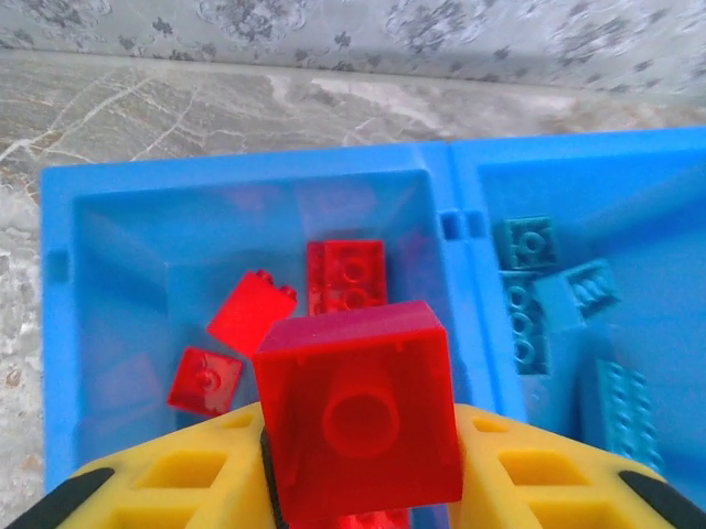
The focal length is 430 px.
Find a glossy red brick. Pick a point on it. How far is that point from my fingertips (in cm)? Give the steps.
Where the fingertips would meet: pixel (364, 427), depth: about 9.3 cm
Glossy red brick: pixel (204, 386), depth: about 23.0 cm
Ahead = object depth - fingertip depth = 23.0 - 9.3 = 13.7 cm
Right of the fingertips: about -8.3 cm
Down from the fingertips: about 3.0 cm
Total distance = sqrt(ahead^2 + right^2 + down^2) = sqrt(13.7^2 + (-8.3)^2 + 3.0^2) = 16.3 cm
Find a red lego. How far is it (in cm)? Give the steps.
Pixel: (354, 382)
Edge pixels: (265, 424), (451, 398)
Apparent size = sqrt((451 - 265)^2 + (424 - 398)^2) = 188 px
Real size: about 3.1 cm
Distance = focal length * real size / apparent size = 430 * 3.1 / 188 = 7.1 cm
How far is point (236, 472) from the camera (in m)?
0.062
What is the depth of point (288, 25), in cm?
27.7
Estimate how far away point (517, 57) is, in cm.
31.6
